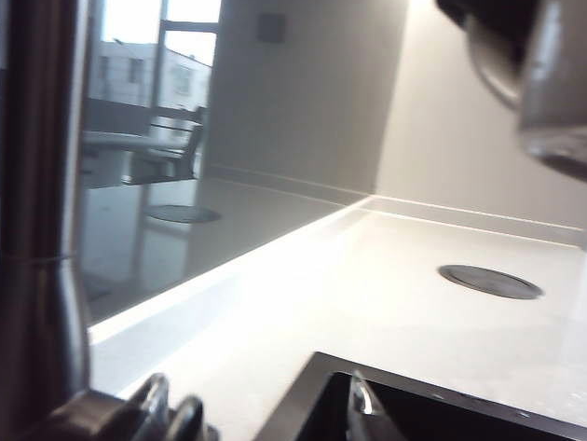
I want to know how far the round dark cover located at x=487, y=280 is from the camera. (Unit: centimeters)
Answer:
72.7
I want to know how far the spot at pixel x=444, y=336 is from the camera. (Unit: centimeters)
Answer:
47.6
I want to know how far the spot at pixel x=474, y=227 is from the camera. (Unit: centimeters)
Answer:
124.1
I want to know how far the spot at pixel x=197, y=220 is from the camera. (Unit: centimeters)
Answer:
41.1
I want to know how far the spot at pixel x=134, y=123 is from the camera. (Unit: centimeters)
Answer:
31.0
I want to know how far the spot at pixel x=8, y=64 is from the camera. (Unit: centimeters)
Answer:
13.7
